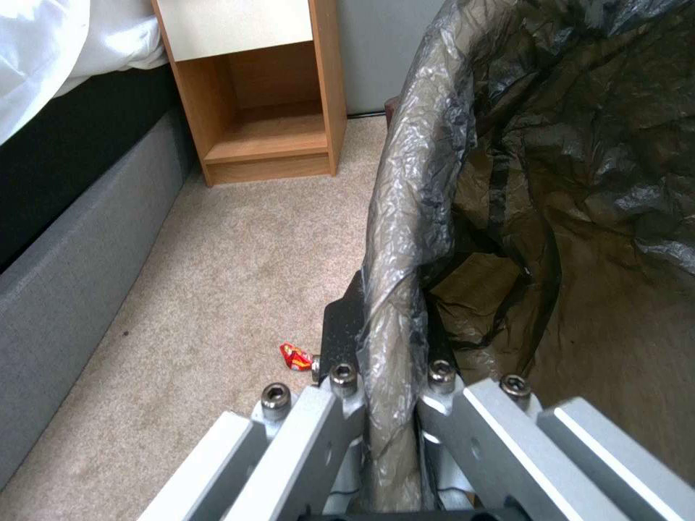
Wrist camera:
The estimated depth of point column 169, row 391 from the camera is fifty-eight centimetres.
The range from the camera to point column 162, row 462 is fifty-one centimetres.
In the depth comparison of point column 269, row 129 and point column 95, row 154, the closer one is point column 95, row 154.
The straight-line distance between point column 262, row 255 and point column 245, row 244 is six centimetres.
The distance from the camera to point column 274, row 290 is seventy-one centimetres.
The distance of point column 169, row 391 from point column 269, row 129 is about sixty-six centimetres.
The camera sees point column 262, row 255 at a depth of seventy-eight centimetres.
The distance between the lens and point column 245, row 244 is eighty-two centimetres.
